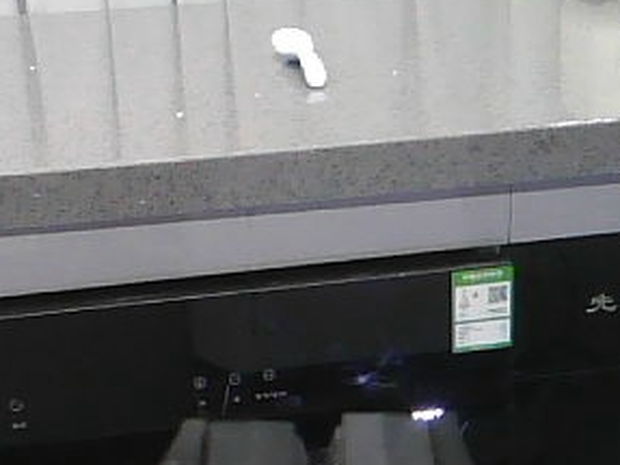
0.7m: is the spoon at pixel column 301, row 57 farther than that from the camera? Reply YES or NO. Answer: YES
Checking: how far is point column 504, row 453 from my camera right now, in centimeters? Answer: 82.0cm
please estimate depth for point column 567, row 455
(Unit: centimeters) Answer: 83.1cm
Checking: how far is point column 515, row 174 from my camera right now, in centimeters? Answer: 73.7cm
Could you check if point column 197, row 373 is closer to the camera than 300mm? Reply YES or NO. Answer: NO
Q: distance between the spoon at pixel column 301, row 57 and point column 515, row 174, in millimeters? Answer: 241mm
